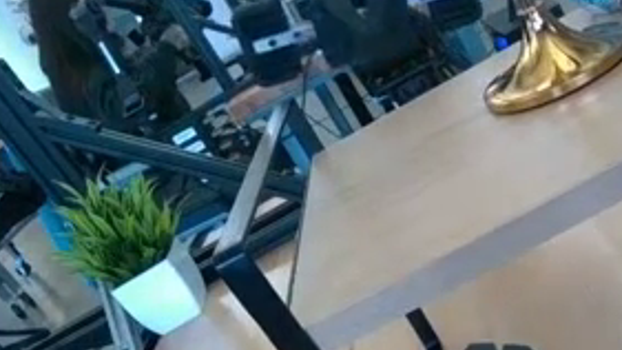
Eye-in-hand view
Guess how far the spot at pixel (574,220) is from the lens. ~20.7 cm
Guess how far the spot at pixel (463,12) is from the lens. ~57.3 cm
Guess how far the spot at pixel (275,12) is from the lens. ~56.4 cm
Guess how far the spot at pixel (224,49) is from the lens. ~224.5 cm
Guess how far the spot at pixel (249,142) is from the lens. ~219.7 cm
